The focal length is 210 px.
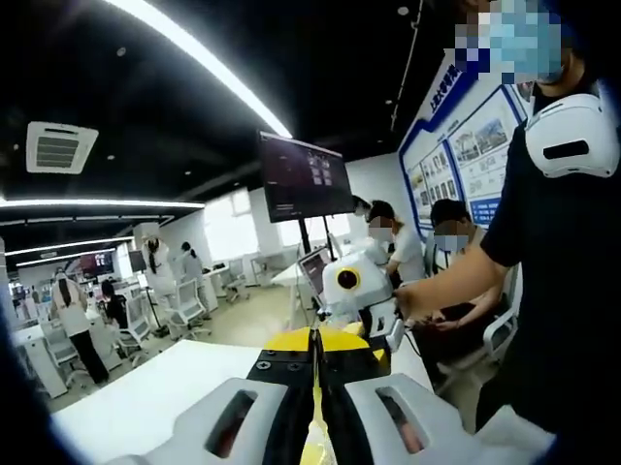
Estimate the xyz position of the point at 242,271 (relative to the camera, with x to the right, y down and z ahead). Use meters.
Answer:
(-1.743, 0.938, 4.679)

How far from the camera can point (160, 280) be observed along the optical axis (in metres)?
2.13

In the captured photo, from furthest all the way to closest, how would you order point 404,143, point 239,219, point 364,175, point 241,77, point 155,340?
point 239,219 → point 364,175 → point 404,143 → point 155,340 → point 241,77

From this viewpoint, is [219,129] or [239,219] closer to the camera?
[219,129]

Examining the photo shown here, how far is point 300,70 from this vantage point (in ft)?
5.45

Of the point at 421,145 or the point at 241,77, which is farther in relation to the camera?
the point at 421,145

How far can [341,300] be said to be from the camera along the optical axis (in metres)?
0.23

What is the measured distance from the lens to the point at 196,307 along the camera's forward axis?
7.930 feet

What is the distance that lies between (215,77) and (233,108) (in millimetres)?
984

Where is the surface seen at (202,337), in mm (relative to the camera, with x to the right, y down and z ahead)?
(-1658, 1551, 2421)

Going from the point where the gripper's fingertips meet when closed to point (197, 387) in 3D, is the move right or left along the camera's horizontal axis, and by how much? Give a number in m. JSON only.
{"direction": "left", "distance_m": 0.412}

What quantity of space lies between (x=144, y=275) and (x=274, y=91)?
344.1 cm

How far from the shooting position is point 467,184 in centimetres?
171.4

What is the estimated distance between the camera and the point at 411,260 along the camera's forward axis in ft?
4.75

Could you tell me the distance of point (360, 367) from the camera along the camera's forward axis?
0.06m

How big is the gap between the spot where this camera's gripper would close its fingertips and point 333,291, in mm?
110

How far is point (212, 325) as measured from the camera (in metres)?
2.85

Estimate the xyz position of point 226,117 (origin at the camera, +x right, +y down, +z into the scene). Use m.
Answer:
(-1.154, -1.512, 2.215)

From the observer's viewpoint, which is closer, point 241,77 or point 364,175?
point 241,77

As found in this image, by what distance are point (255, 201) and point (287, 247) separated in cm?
145.5

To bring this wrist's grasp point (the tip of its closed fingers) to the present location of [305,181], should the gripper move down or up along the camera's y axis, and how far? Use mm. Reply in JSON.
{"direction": "up", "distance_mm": 263}

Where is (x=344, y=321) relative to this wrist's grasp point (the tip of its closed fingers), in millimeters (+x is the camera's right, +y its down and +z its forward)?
(38, 54, 100)

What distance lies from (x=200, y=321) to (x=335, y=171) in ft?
11.52

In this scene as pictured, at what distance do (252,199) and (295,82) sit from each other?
140.41 inches

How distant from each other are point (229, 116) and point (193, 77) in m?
0.95

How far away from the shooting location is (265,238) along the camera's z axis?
494.6cm

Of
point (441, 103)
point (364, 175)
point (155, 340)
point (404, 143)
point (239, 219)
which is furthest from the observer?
point (239, 219)
